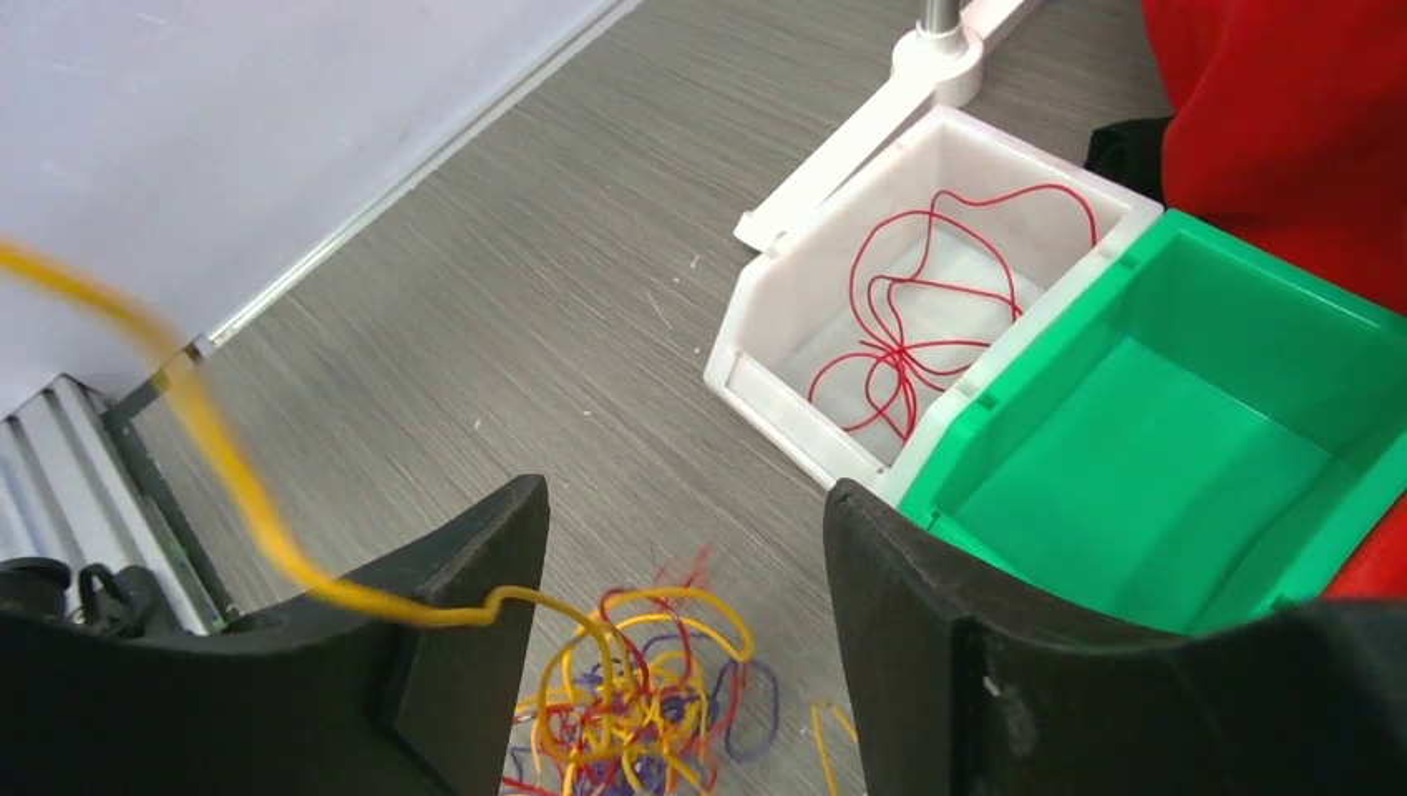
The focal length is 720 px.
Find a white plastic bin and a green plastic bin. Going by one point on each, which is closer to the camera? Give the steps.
White plastic bin: pixel (788, 330), depth ≈ 38.0 cm
Green plastic bin: pixel (1165, 471), depth ≈ 32.5 cm
Depths: 32.5 < 38.0
Answer: green plastic bin
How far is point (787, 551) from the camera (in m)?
0.350
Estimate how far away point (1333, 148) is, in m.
0.267
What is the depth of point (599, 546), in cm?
37.4
